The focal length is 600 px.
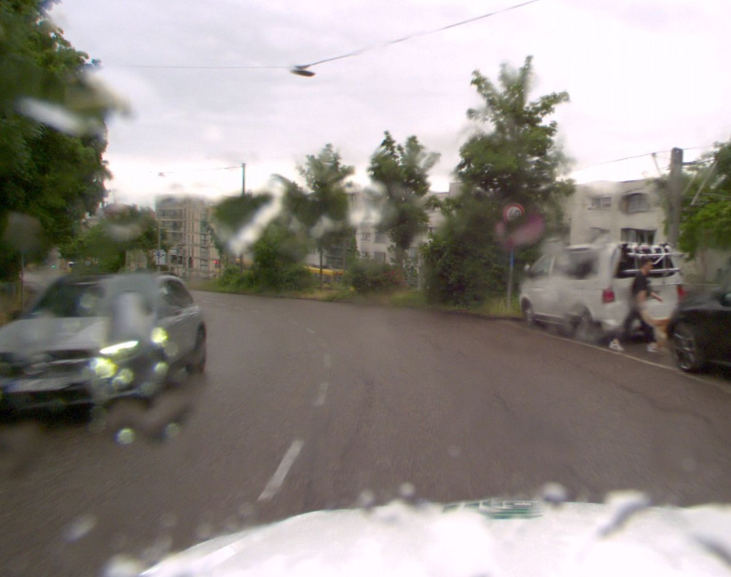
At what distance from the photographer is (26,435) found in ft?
23.3

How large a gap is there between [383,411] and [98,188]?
25.6 metres

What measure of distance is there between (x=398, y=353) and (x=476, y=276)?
802 cm

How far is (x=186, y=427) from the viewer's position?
22.2 ft

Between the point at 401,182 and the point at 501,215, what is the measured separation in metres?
7.00

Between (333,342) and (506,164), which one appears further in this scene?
(506,164)

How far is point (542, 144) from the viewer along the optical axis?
1636 centimetres

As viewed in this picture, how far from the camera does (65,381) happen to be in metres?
7.70

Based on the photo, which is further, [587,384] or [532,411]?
[587,384]

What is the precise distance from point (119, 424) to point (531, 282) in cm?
967

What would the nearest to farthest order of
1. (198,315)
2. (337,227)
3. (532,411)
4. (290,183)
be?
(532,411), (198,315), (290,183), (337,227)

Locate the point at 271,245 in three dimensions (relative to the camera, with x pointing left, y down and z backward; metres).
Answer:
(5.26, -2.64, -38.66)

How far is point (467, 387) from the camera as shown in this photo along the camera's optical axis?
311 inches

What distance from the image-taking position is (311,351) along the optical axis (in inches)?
487

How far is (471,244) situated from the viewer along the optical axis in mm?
18387

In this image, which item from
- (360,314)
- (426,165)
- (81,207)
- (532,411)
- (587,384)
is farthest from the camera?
(81,207)

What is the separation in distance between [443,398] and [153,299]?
499cm

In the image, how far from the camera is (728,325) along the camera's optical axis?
677cm

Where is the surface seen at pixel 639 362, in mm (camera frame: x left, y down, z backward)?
(-4334, 1155, -8812)

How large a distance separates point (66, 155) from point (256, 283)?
26.7 m

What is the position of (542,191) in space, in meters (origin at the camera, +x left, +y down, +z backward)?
(-5.43, -2.91, -17.39)

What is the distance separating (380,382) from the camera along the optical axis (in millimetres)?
8746

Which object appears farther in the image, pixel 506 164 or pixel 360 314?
pixel 360 314
